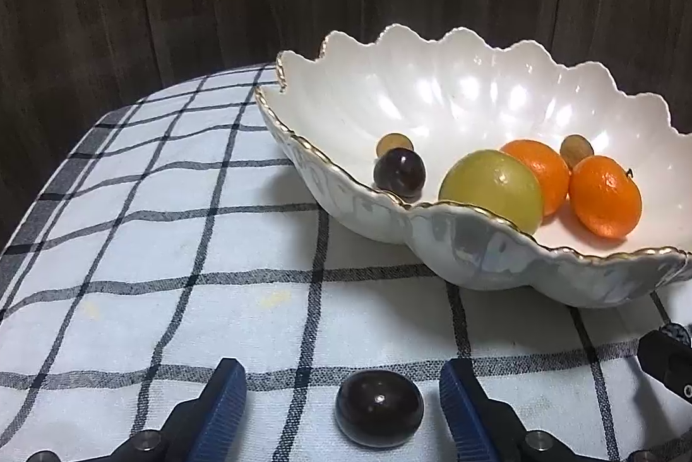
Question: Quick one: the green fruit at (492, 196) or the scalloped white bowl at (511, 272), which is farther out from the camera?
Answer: The green fruit lies farther out.

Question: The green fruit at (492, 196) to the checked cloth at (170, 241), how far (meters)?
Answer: The distance is about 0.160 meters.

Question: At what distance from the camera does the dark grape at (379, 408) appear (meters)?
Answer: About 0.111 meters.

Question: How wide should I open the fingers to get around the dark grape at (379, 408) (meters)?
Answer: 0.028 meters, roughly.

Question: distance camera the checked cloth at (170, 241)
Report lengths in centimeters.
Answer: It's about 19.3 centimeters away.

